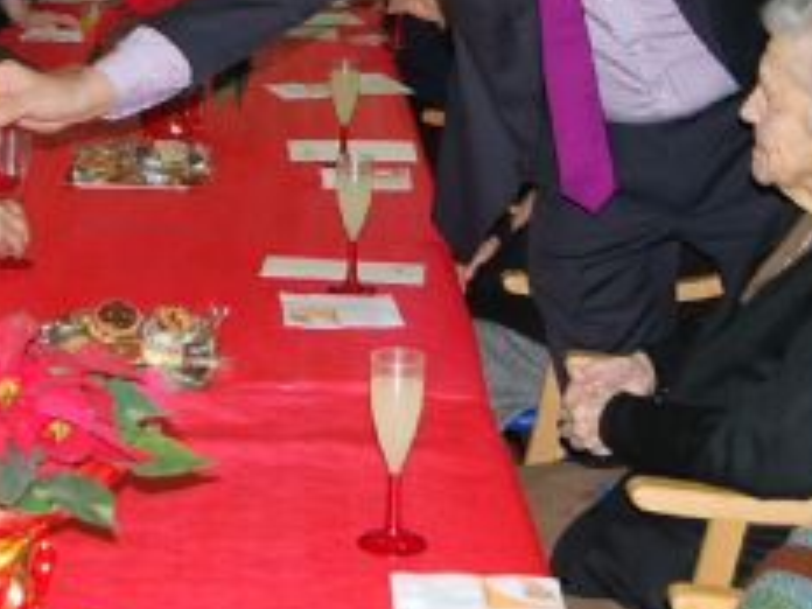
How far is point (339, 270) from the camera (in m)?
3.153
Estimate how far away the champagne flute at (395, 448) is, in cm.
210.9
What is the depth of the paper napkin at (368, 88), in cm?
473.0
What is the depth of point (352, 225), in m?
3.037
